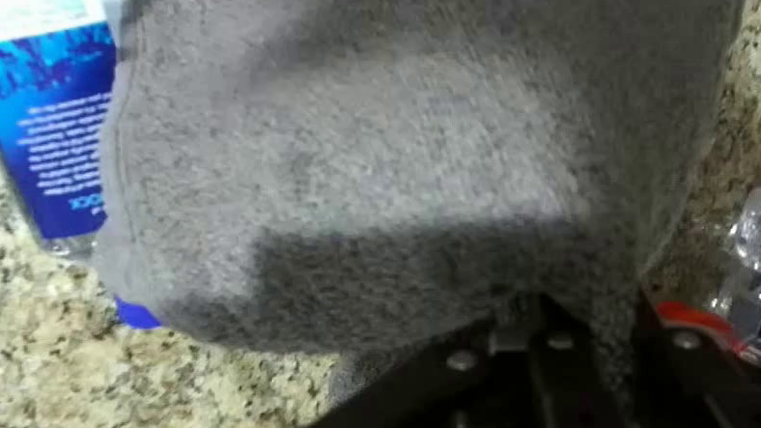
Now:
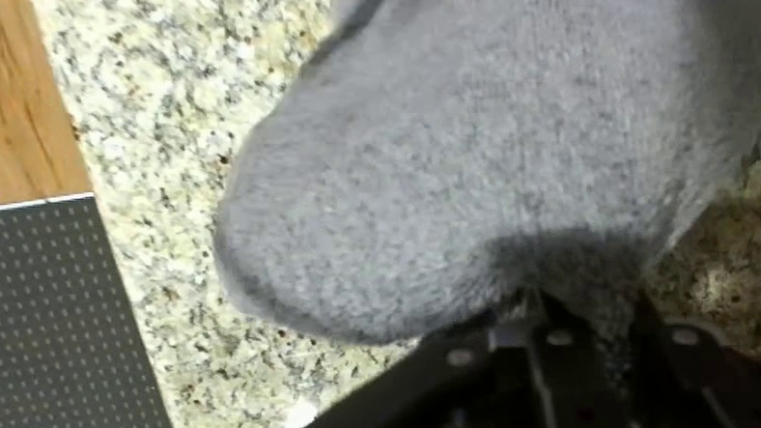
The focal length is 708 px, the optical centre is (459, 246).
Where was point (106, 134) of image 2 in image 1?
out of view
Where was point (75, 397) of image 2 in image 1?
out of view
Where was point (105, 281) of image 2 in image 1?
out of view
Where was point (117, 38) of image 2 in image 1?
out of view
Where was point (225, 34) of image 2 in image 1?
out of view
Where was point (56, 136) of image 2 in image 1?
out of view
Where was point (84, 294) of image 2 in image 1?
out of view
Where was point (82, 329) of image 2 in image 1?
out of view
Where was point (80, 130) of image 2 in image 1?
out of view
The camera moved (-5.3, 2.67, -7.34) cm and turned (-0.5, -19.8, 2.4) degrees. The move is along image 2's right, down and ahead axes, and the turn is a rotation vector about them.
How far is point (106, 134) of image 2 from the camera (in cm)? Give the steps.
In image 1: out of view, so can't triangulate
Depth: about 41.2 cm
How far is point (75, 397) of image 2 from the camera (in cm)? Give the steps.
In image 1: out of view, so can't triangulate
Depth: about 142.4 cm
